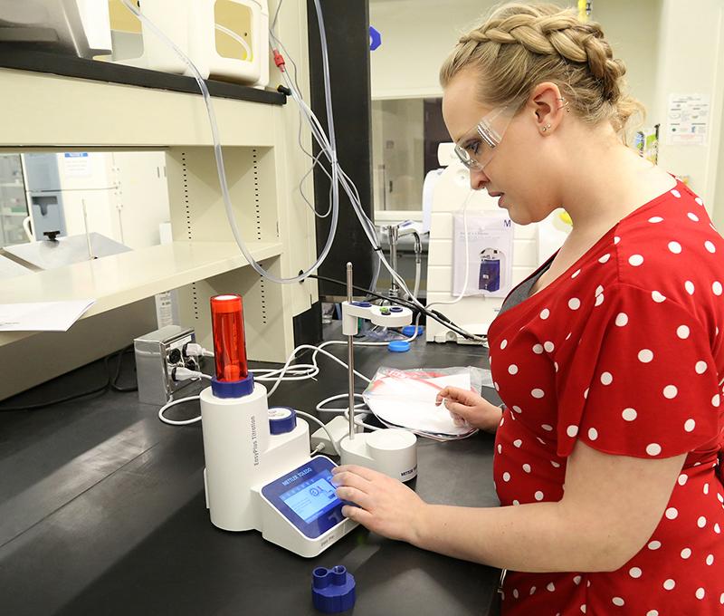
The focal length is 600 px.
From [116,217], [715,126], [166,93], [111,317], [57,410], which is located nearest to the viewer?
[166,93]

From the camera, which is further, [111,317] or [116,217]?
[116,217]

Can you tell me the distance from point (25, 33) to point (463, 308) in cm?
135

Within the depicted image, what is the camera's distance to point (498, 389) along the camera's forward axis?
878 millimetres

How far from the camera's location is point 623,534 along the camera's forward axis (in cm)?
71

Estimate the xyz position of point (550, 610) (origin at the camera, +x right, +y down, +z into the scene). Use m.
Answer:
(0.27, 0.44, 0.87)

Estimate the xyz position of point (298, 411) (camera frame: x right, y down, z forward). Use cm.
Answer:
(-14, 22, 129)

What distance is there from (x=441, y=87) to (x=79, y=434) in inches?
38.7

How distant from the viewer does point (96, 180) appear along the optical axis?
427 cm

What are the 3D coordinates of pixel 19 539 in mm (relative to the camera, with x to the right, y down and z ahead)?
(-518, 350, 909)

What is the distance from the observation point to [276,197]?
5.06 feet

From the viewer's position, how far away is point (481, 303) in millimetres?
1831

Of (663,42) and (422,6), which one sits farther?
(422,6)

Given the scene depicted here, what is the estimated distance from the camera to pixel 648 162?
84cm

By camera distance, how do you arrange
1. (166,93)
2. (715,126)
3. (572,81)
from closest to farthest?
(572,81), (166,93), (715,126)

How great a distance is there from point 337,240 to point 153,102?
2.66 ft

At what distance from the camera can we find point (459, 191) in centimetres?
179

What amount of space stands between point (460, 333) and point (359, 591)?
3.53 feet

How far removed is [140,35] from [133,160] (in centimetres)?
339

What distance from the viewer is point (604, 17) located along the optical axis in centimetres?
455

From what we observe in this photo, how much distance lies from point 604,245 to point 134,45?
116 centimetres

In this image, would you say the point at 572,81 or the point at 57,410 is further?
the point at 57,410

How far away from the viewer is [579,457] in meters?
0.72
